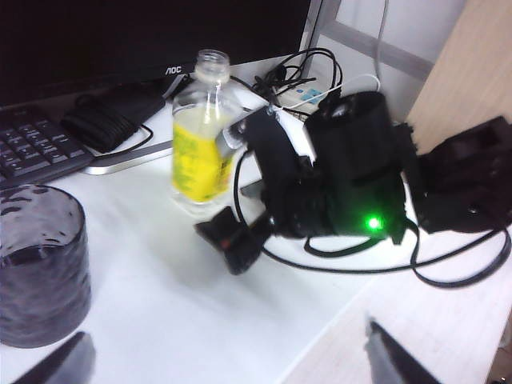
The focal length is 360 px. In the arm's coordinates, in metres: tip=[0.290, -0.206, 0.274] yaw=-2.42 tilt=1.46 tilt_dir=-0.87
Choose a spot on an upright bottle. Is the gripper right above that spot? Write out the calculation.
Upright bottle: pixel (199, 137)
Where the gripper would land: below the picture
Error right in the picture ≈ -0.039 m
Error up in the picture ≈ 0.254 m
Picture right, in the arm's axes = (cos(yaw), sin(yaw)) = (cos(-2.42), sin(-2.42)) = (-0.751, -0.661)
Picture up, in the arm's axes = (-sin(yaw), cos(yaw)) = (0.661, -0.751)
Move = error right · picture right + error up · picture up = -0.039 · (-0.751, -0.661) + 0.254 · (0.661, -0.751) = (0.197, -0.165) m
Target = tip + move = (0.290, -0.206) + (0.197, -0.165) = (0.487, -0.371) m
Length of the move = √(0.197² + (-0.165)²) = 0.257 m
Lined up (within 0.02 m)? 0.257 ≥ 0.02, so no
